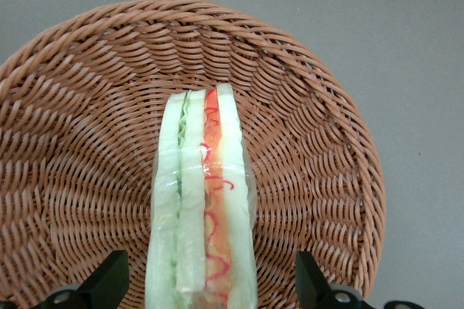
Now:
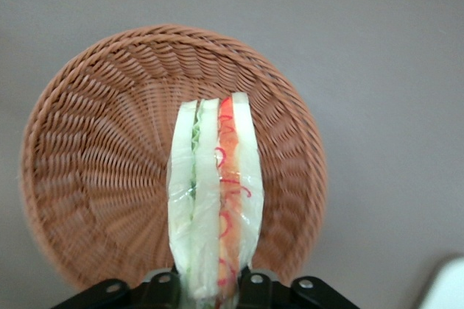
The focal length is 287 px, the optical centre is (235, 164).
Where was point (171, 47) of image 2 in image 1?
[197, 33]
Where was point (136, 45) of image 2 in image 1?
[150, 22]
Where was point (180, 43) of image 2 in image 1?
[212, 29]
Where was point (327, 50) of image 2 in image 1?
[383, 69]
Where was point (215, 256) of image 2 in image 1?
moved
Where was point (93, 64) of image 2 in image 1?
[81, 40]
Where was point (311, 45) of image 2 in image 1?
[366, 60]
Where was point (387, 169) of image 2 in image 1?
[436, 221]
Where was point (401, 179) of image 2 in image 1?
[450, 234]
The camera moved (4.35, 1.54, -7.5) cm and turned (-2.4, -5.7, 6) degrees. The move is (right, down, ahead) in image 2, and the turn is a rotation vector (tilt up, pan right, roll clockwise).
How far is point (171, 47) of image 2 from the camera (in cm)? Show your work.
Match in image 1: (197, 33)
Lens distortion: small
Without the rotation = (197, 33) rotated by (2.4, 5.7, -6) degrees = (211, 23)
Parallax in x = 211 - 171 = 40 px
Pixels from centre = 211 - 235 = -24 px
Depth = (focal length * move right - pixels from centre * move ahead) / parallax = (287 * 4.35 - (-24) * (-7.5)) / 40 = (1248.45 - 180) / 40 = 1068.45 / 40 = 26.7 cm
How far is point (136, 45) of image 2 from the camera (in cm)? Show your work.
Match in image 1: (150, 22)
Lens distortion: small
Without the rotation = (150, 22) rotated by (2.4, 5.7, -6) degrees = (164, 19)
Parallax in x = 164 - 136 = 28 px
Pixels from centre = 164 - 235 = -71 px
Depth = (focal length * move right - pixels from centre * move ahead) / parallax = (287 * 4.35 - (-71) * (-7.5)) / 28 = (1248.45 - 532.5) / 28 = 715.95 / 28 = 25.6 cm
